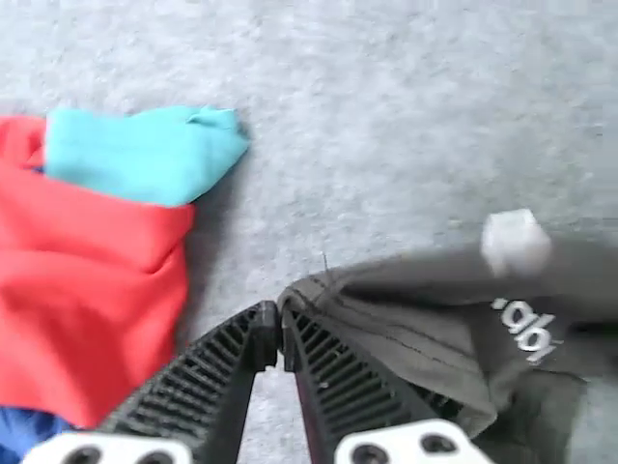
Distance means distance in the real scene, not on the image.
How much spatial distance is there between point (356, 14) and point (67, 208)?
0.206m

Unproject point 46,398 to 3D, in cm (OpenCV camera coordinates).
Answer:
(-12.7, 8.6, 22.3)

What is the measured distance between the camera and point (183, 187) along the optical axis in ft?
0.812

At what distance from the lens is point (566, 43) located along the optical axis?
0.257 meters

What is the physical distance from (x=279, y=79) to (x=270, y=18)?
40 millimetres

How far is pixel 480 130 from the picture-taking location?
0.262 metres

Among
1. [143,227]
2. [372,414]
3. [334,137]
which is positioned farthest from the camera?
[334,137]

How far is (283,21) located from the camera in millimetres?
283

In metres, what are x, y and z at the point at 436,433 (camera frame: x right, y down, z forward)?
(0.023, 0.034, 0.075)

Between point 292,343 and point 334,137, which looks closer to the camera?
point 292,343

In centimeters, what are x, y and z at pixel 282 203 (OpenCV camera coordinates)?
(-1.0, -1.6, 27.8)

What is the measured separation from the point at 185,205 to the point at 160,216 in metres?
0.017

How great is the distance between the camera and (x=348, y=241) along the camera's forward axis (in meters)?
0.271

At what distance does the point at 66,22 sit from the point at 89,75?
4.4 cm

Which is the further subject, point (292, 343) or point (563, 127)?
point (563, 127)

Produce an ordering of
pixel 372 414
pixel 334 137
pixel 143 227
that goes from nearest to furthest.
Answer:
1. pixel 372 414
2. pixel 143 227
3. pixel 334 137

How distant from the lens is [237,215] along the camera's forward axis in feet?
0.924

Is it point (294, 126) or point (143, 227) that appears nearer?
point (143, 227)

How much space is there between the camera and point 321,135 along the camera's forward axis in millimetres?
276

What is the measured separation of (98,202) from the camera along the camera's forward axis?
0.236 meters

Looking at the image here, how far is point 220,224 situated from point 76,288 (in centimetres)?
9.0

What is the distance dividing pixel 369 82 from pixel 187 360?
222 mm

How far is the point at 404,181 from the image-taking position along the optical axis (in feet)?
0.877
